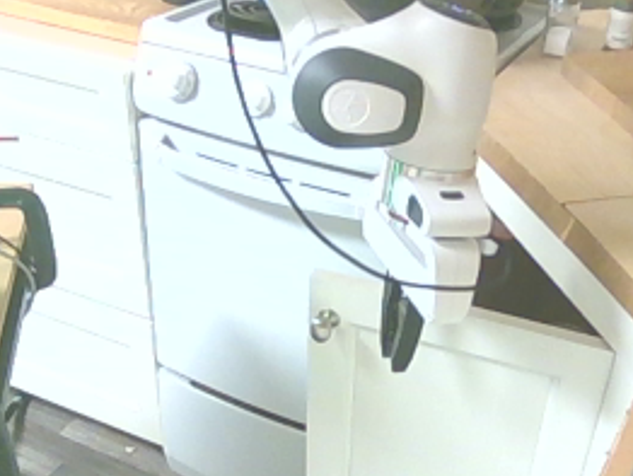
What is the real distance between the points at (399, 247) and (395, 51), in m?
0.191
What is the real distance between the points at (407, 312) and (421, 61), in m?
0.240
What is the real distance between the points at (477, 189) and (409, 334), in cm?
16.4
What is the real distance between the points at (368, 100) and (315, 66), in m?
0.051
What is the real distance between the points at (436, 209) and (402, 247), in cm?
9.2
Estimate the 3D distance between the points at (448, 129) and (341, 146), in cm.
9.3
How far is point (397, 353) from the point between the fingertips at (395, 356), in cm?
2.5
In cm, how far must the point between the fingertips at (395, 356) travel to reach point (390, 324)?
3.4
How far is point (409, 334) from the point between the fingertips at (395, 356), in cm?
4.5
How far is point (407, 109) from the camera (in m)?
0.795
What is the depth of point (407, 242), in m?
0.897
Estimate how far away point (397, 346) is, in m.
0.950
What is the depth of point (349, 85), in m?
0.780
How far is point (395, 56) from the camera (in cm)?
78.9
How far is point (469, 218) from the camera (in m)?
0.822
